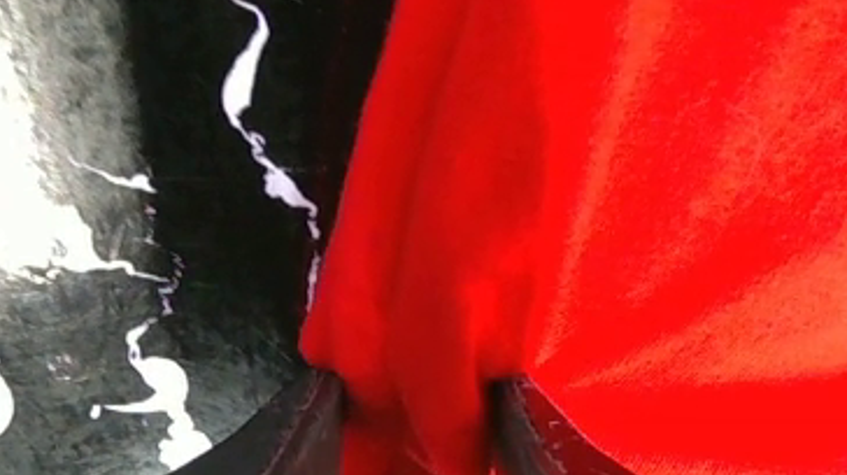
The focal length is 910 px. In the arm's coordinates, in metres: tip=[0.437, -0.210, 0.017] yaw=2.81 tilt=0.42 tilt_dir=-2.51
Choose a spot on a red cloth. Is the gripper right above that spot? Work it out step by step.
Red cloth: pixel (762, 138)
Spot straight below the gripper: (410, 391)
Error right in the image ~ 0.052 m
Error up in the image ~ 0.041 m
Image right, in the arm's axes = (cos(yaw), sin(yaw)) = (cos(2.81), sin(2.81)) = (-0.946, 0.326)
Image up, in the arm's axes = (-sin(yaw), cos(yaw)) = (-0.326, -0.946)
Move = error right * image right + error up * image up = 0.052 * (-0.946, 0.326) + 0.041 * (-0.326, -0.946) = (-0.063, -0.022) m
Target = tip + move = (0.437, -0.210) + (-0.063, -0.022) = (0.374, -0.232) m
Distance to move = sqrt((-0.063)**2 + (-0.022)**2) = 0.067 m
Lined up (within 0.02 m)? 0.067 >= 0.02, so no
